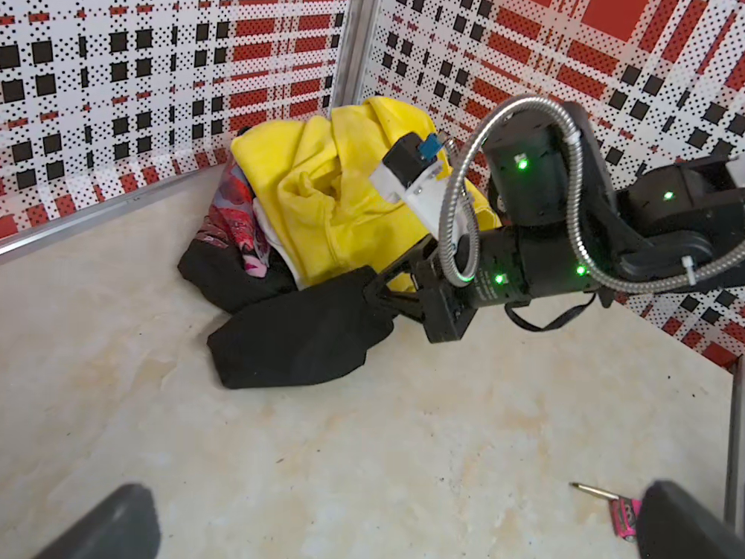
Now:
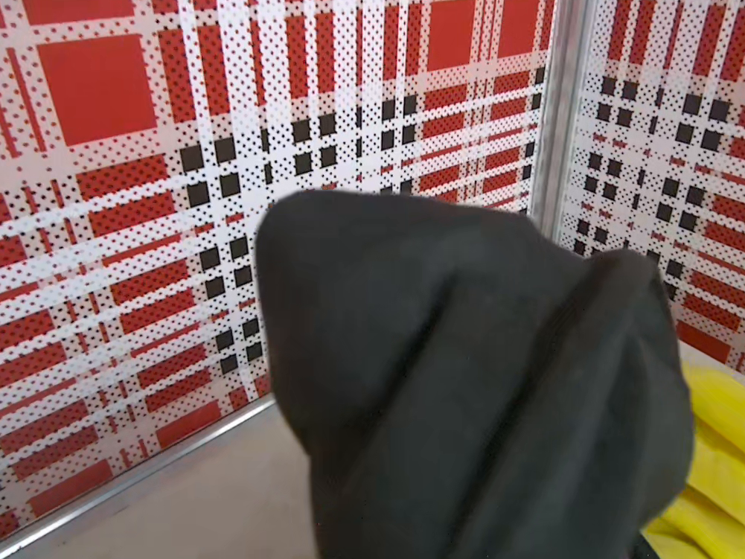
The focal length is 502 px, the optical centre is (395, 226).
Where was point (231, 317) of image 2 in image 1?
[31, 128]
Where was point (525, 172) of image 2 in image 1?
[333, 40]
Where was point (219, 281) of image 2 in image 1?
[18, 85]
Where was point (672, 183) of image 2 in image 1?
[447, 65]
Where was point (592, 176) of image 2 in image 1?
[388, 53]
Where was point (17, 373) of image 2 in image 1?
out of view
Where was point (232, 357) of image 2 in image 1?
[30, 172]
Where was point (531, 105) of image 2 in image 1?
out of view
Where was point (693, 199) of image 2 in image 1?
[460, 80]
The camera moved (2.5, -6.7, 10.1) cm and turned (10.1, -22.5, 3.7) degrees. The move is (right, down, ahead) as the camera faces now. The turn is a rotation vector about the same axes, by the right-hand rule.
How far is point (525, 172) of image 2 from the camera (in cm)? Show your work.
Match in image 1: (333, 40)
Lens distortion: small, but non-square pixels can throw off triangulation
Depth by eye ≈ 76.2 cm
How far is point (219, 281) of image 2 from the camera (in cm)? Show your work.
Match in image 1: (18, 85)
Lens distortion: small, but non-square pixels can throw off triangulation
Depth by eye ≈ 51.9 cm
